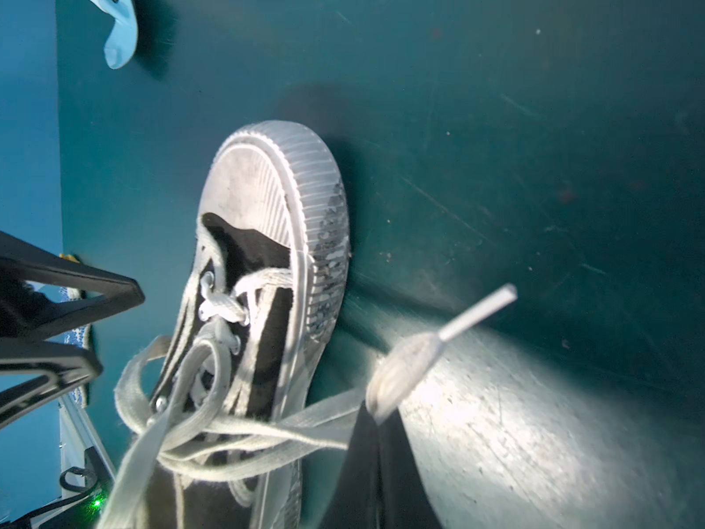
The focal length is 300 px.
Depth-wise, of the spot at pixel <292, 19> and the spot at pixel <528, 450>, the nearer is the spot at pixel <528, 450>.
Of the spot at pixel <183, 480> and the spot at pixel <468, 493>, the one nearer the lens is the spot at pixel <468, 493>.
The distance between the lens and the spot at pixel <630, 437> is 0.094 m.
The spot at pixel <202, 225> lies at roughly 0.169 m from the camera.
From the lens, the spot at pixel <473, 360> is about 0.122 m away.
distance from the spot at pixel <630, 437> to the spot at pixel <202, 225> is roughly 0.201 m
